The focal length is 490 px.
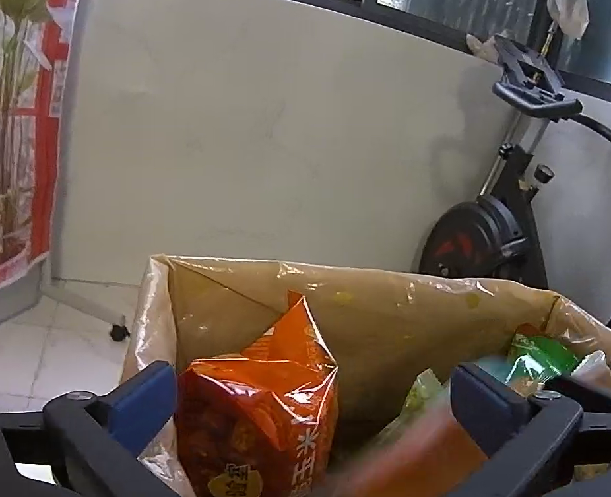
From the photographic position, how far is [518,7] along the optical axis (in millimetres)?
1632

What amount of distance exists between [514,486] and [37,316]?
144.7cm

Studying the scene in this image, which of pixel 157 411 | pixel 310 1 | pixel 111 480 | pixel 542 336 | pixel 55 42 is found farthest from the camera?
pixel 310 1

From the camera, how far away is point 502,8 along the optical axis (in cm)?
162.4

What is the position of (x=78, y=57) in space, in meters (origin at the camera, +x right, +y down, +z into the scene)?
(-0.652, -0.550, 1.237)

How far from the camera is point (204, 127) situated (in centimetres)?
142.0

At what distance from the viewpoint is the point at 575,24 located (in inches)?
55.68

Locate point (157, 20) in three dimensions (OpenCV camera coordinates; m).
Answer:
(-0.423, -0.649, 1.259)

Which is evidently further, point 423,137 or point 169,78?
point 423,137

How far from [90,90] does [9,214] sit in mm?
464

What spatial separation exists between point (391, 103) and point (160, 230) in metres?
0.84

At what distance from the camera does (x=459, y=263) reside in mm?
1459

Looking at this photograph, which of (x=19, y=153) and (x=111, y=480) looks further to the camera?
(x=19, y=153)

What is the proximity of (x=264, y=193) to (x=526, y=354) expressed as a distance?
1.29 metres

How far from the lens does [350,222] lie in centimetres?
166.4

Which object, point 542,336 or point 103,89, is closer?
point 542,336

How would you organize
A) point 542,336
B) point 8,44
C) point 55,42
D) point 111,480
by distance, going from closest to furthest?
point 111,480 → point 542,336 → point 8,44 → point 55,42

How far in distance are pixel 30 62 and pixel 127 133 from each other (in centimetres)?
44.4

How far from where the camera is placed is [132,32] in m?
1.25

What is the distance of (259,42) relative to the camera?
1357 millimetres

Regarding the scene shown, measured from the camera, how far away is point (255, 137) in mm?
1471

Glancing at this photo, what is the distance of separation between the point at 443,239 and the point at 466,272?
18.3 centimetres

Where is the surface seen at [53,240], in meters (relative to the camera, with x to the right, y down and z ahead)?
(-0.777, -0.025, 1.380)
